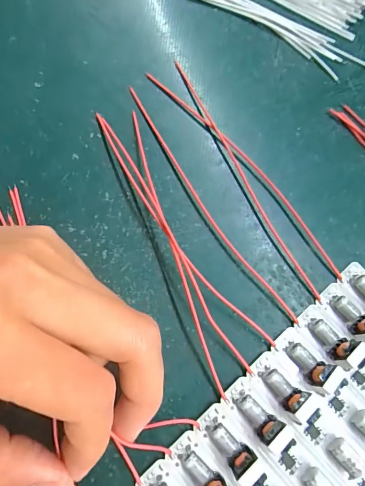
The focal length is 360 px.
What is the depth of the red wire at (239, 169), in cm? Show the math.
Opposite edges: (175, 62), (317, 300)
Real size ≈ 13.5 cm
Size in the image = √((317 − 175)² + (300 − 62)²) = 277 px
Distance from the camera = focal length × real size ÷ size in the image = 360 × 13.5 ÷ 277 = 17.5 cm
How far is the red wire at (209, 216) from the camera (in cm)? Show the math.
Opposite edges: (130, 91), (296, 323)
Real size ≈ 13.5 cm
Size in the image = √((296 − 130)² + (323 − 91)²) = 285 px
Distance from the camera = focal length × real size ÷ size in the image = 360 × 13.5 ÷ 285 = 17.1 cm
